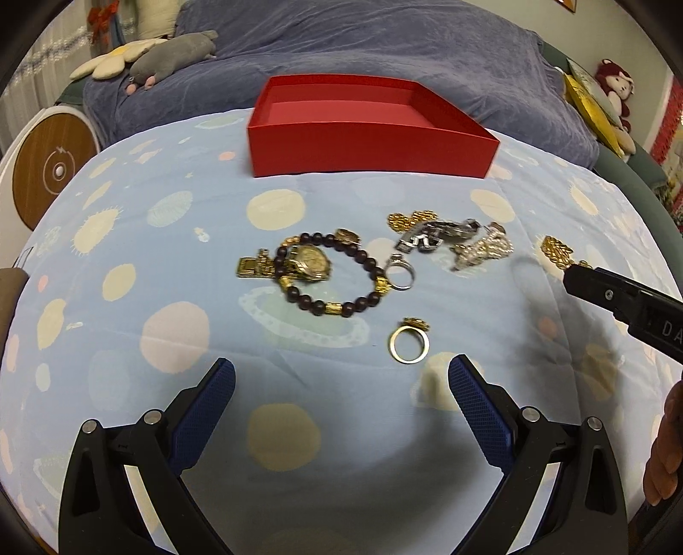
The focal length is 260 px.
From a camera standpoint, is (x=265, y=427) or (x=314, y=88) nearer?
(x=265, y=427)

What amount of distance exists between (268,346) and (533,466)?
0.125 meters

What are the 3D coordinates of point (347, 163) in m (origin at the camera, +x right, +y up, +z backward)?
(0.004, 0.110, -0.218)

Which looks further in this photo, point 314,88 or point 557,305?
point 314,88

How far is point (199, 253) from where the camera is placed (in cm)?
16.2

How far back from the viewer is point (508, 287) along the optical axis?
0.164 meters

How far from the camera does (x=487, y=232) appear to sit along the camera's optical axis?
19.3cm

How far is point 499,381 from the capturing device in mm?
125

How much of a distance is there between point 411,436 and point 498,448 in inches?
2.16

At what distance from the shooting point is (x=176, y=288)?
146mm

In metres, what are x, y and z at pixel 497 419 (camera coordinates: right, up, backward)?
(0.049, -0.042, -0.066)

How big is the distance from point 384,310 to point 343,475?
0.297 ft

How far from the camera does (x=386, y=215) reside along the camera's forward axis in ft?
0.634

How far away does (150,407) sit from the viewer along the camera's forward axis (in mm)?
103

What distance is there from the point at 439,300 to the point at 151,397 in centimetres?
17.7

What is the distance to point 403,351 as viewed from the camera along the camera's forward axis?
13.4 cm

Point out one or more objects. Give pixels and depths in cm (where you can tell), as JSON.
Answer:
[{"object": "pearl bracelet", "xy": [485, 250]}, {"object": "blue throw", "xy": [384, 43]}, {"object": "silver ring", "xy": [401, 276]}, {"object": "gold cuff bangle", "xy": [555, 252]}, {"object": "gold ring", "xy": [409, 345]}, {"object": "red open box", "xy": [372, 141], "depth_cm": 20.1}]
